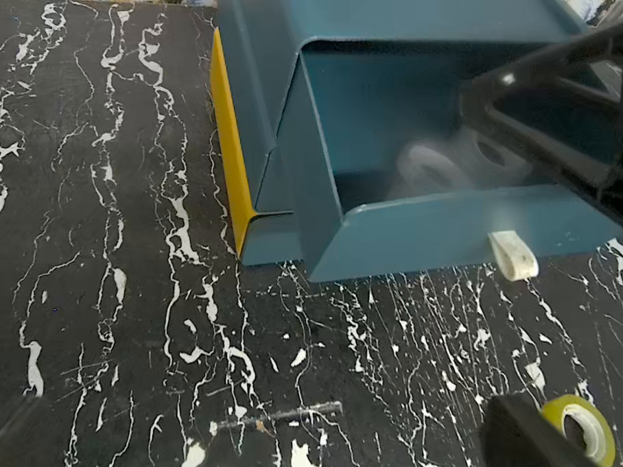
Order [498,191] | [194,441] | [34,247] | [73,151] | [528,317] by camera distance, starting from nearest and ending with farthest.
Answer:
[498,191] < [194,441] < [34,247] < [73,151] < [528,317]

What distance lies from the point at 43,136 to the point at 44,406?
0.220 metres

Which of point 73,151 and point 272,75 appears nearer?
point 272,75

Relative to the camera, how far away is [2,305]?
12.88 inches

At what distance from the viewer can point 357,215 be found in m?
0.180

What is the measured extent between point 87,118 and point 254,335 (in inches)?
9.82

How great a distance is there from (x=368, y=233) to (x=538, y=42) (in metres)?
0.156

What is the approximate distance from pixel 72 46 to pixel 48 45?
24 millimetres

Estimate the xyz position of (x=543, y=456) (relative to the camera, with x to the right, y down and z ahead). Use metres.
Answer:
(0.040, 0.035, 0.090)

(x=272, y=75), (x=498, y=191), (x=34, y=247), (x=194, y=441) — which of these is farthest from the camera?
(x=34, y=247)

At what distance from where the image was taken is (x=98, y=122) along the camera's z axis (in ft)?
1.373

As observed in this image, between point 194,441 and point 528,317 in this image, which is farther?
point 528,317

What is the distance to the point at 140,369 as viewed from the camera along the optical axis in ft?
1.100

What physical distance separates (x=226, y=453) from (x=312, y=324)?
0.351ft

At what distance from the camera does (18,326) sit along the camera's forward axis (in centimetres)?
32.4

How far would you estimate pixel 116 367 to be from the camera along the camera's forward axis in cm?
33.1

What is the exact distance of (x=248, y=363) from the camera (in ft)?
1.179

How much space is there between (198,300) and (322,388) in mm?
113

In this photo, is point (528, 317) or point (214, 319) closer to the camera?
point (214, 319)

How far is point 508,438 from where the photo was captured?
0.104 metres

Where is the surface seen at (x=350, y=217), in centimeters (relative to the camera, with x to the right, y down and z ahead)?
(1.4, -0.7, 18.1)

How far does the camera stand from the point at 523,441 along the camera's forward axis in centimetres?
9.5

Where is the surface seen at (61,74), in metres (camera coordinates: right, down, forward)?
(-0.256, -0.152, 0.433)
